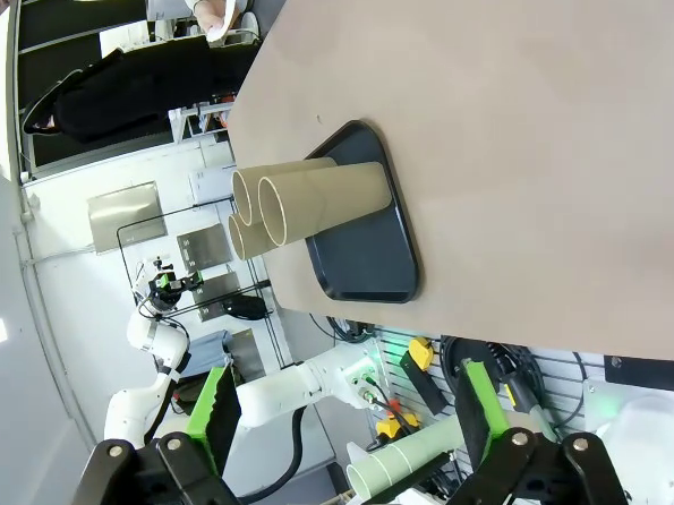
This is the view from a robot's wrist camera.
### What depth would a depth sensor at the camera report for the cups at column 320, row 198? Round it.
19 inches

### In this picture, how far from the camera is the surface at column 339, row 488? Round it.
175 inches

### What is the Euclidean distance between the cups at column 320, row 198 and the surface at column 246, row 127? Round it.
25 inches

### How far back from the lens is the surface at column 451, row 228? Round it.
18 inches

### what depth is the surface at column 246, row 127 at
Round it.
40 inches

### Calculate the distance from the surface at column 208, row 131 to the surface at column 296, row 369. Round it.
118 inches

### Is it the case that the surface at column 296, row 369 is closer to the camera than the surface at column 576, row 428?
No

